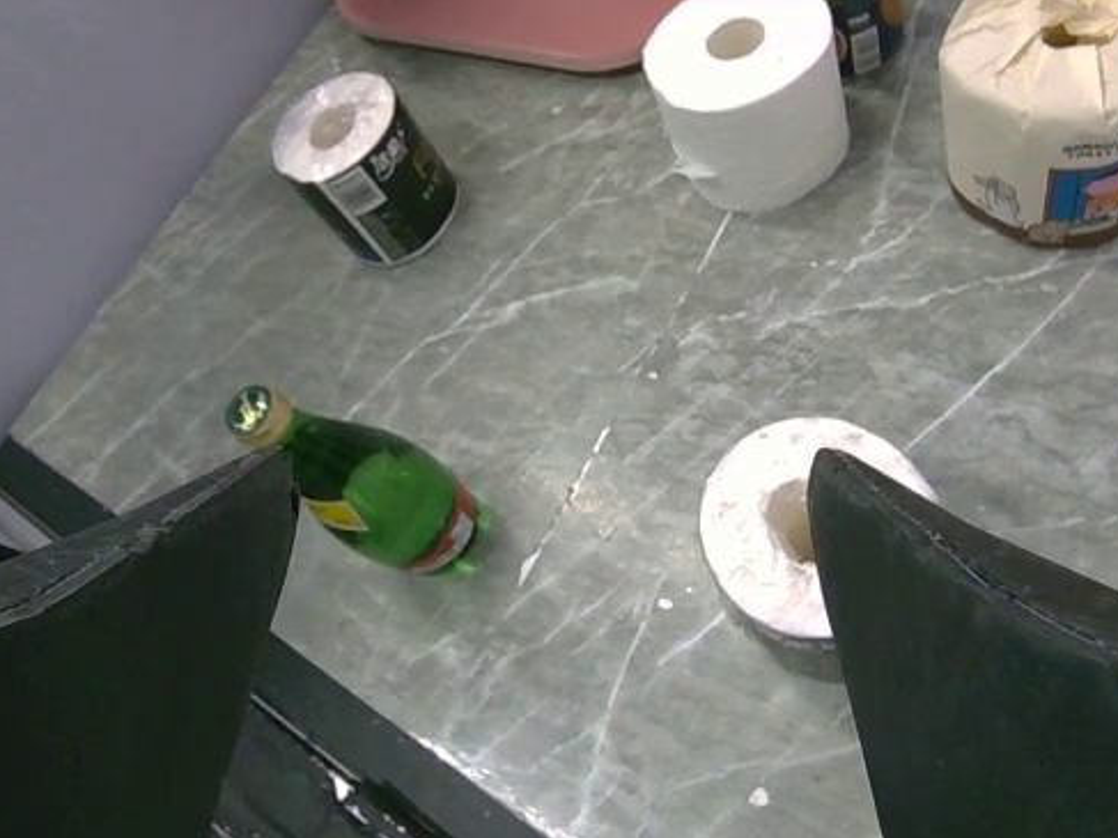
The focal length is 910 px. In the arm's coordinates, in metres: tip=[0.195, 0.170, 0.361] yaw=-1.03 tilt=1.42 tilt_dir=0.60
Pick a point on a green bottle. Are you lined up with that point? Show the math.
Green bottle: at (370, 485)
Going straight down, the gripper lands at: (840, 745)
Offset right in the image: about -0.208 m
Offset up in the image: about 0.120 m
Image right, in the arm's axes = (cos(yaw), sin(yaw)) = (cos(-1.03), sin(-1.03)) = (0.515, -0.857)
Image up, in the arm's axes = (-sin(yaw), cos(yaw)) = (0.857, 0.515)
Move = offset right * image right + offset up * image up = -0.208 * (0.515, -0.857) + 0.120 * (0.857, 0.515) = (-0.004, 0.240) m
Goal = tip + move = (0.195, 0.170) + (-0.004, 0.240) = (0.191, 0.410) m
Distance to move = sqrt((-0.004)^2 + 0.240^2) = 0.240 m
Lined up (within 0.02 m)? 0.240 >= 0.02, so no
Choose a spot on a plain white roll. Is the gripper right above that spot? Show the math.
Plain white roll: at (738, 60)
Going straight down, the gripper lands at: (840, 745)
Offset right in the image: about 0.004 m
Offset up in the image: about 0.358 m
Image right, in the arm's axes = (cos(yaw), sin(yaw)) = (cos(-1.03), sin(-1.03)) = (0.515, -0.857)
Image up, in the arm's axes = (-sin(yaw), cos(yaw)) = (0.857, 0.515)
Move = offset right * image right + offset up * image up = 0.004 * (0.515, -0.857) + 0.358 * (0.857, 0.515) = (0.309, 0.181) m
Goal = tip + move = (0.195, 0.170) + (0.309, 0.181) = (0.504, 0.351) m
Distance to move = sqrt(0.309^2 + 0.181^2) = 0.358 m
Lined up (within 0.02 m)? 0.358 >= 0.02, so no
